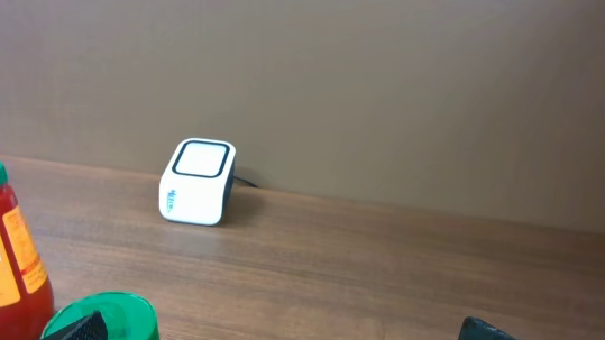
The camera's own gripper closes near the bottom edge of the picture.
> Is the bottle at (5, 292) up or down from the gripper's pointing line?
Down
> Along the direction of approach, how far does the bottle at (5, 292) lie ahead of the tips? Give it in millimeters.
About 146 mm
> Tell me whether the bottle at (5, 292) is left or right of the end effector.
Left
